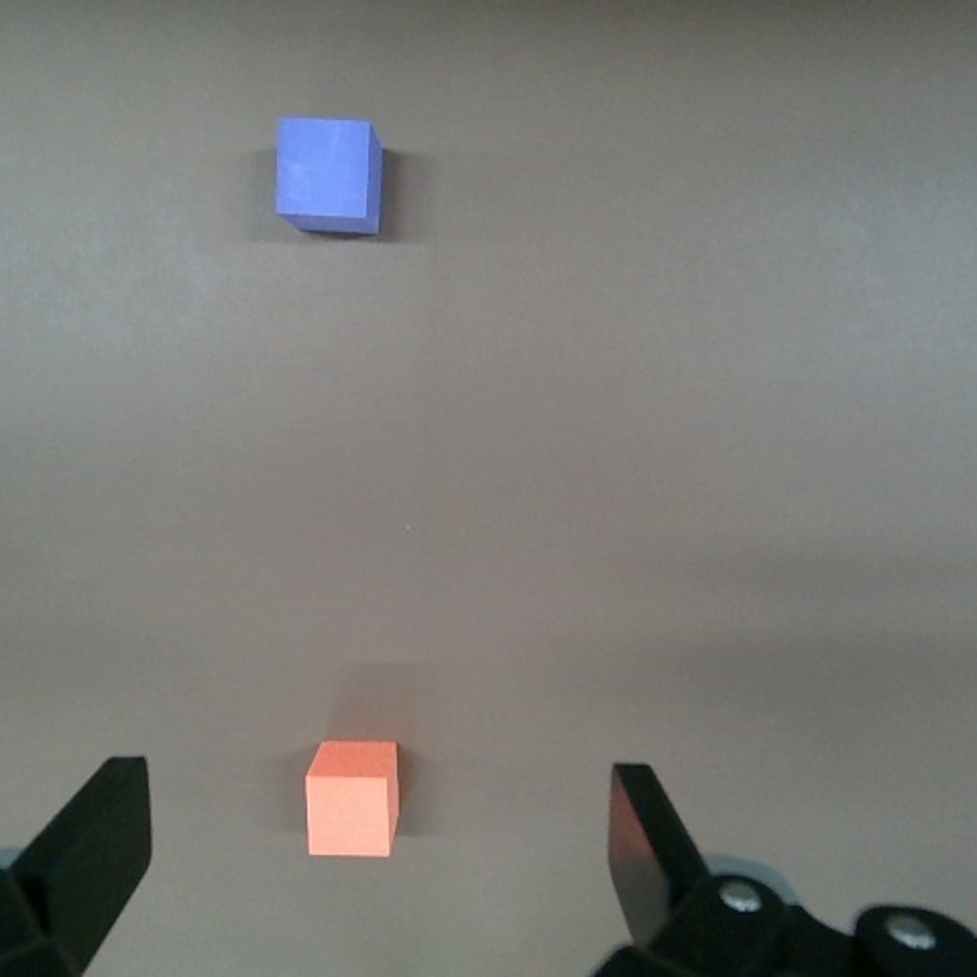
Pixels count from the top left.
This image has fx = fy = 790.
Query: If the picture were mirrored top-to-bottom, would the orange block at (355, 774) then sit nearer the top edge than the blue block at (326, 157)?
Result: yes
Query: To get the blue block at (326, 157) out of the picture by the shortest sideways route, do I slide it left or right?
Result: left
